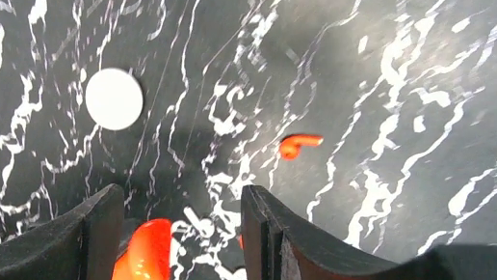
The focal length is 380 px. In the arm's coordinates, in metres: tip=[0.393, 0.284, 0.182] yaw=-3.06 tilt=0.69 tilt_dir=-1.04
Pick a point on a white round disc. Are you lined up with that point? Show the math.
White round disc: at (115, 97)
Spot straight below the gripper: (256, 118)
Offset right in the picture ≈ -0.116 m
Offset up in the picture ≈ 0.014 m
Picture right, in the arm's axes = (cos(yaw), sin(yaw)) = (cos(-3.06), sin(-3.06)) = (-0.997, -0.082)
Picture up, in the arm's axes = (-sin(yaw), cos(yaw)) = (0.082, -0.997)
Move = offset right · picture right + offset up · picture up = -0.116 · (-0.997, -0.082) + 0.014 · (0.082, -0.997) = (0.117, -0.004) m
Target = tip + move = (0.393, 0.284) + (0.117, -0.004) = (0.510, 0.280) m
Length of the move = √(0.117² + (-0.004)²) = 0.117 m
Lined up (within 0.02 m)? 0.117 ≥ 0.02, so no
